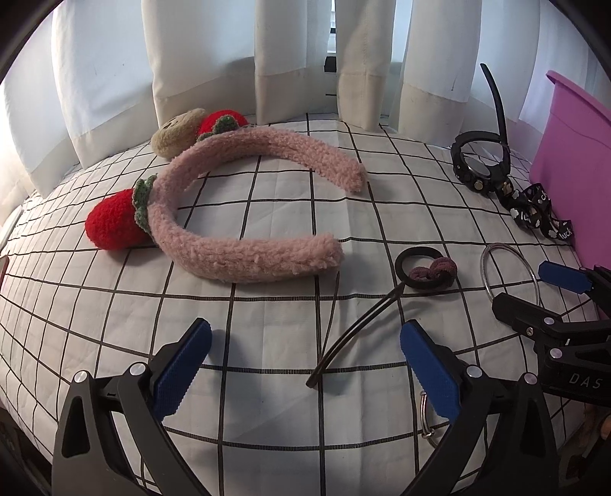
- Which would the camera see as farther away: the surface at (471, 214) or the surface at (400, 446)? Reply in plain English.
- That would be the surface at (471, 214).
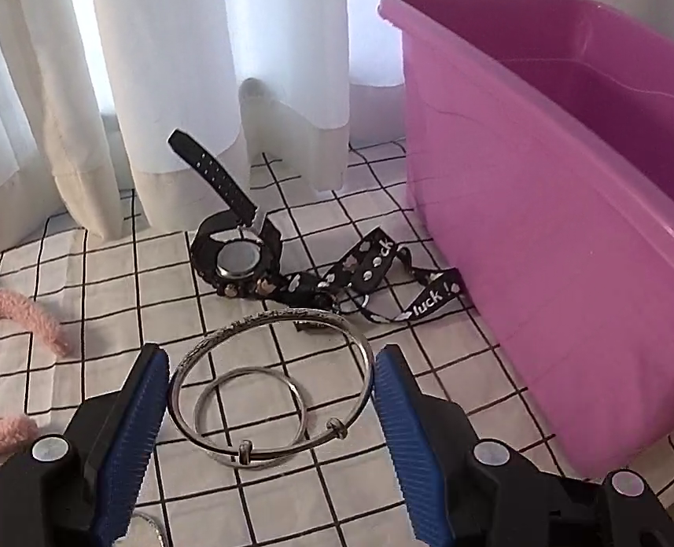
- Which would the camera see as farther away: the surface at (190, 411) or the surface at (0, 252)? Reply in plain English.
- That would be the surface at (0, 252).
